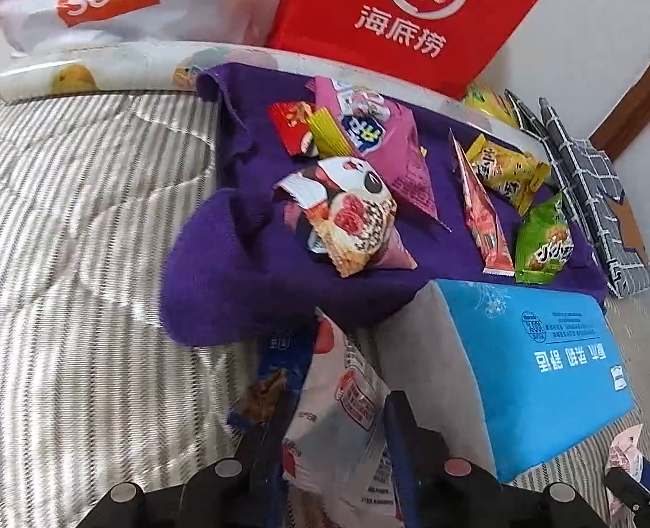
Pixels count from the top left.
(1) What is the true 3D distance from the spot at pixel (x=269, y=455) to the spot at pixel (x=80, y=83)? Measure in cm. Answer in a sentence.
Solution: A straight line from the spot at pixel (x=269, y=455) to the spot at pixel (x=80, y=83) would be 29.9 cm long.
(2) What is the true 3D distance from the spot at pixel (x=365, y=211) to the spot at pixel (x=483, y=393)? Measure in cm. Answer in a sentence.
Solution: The spot at pixel (x=365, y=211) and the spot at pixel (x=483, y=393) sit about 8.6 cm from each other.
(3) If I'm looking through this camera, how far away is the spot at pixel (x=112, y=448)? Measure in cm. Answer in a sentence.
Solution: The spot at pixel (x=112, y=448) has a depth from the camera of 10.6 cm.
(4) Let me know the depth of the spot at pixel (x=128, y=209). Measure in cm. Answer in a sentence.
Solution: The depth of the spot at pixel (x=128, y=209) is 17.6 cm.
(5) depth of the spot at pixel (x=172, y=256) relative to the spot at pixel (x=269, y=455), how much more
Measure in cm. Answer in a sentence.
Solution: The range offset of the spot at pixel (x=172, y=256) beyond the spot at pixel (x=269, y=455) is 5.1 cm.
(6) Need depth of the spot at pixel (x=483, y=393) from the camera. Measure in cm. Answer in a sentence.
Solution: From the lens, the spot at pixel (x=483, y=393) is about 11.1 cm away.
